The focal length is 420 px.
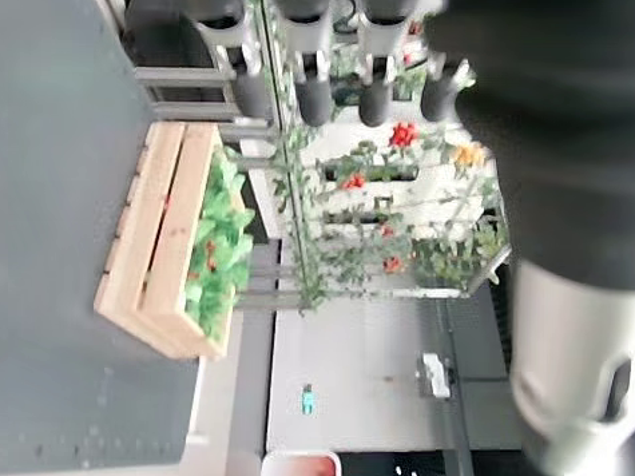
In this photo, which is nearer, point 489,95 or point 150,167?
point 489,95

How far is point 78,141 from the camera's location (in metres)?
0.617

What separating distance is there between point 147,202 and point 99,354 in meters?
0.258

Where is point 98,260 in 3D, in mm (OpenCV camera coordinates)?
(-322, 33, 658)

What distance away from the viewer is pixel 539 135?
0.193ft

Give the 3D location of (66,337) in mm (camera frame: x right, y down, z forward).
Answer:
(-319, 128, 571)

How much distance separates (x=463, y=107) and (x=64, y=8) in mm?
690

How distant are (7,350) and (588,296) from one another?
0.562 m

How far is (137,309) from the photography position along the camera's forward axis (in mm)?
664

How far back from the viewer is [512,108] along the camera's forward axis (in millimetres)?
61

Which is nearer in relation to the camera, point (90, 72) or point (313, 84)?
point (313, 84)

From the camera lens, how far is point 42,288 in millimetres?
532

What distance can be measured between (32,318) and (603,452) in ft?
1.901

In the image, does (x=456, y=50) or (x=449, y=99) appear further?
(x=449, y=99)

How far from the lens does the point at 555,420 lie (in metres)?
0.088

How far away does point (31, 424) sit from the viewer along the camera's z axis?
0.502m

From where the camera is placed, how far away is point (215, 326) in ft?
2.957

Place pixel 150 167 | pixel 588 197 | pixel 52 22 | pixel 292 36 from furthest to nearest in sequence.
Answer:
pixel 150 167 > pixel 52 22 > pixel 292 36 > pixel 588 197

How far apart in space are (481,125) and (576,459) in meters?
0.086

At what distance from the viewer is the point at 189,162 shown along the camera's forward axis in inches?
32.54

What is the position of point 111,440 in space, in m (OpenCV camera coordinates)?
(-0.307, 0.306, 0.661)

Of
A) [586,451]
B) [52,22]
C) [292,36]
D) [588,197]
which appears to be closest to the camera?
[588,197]
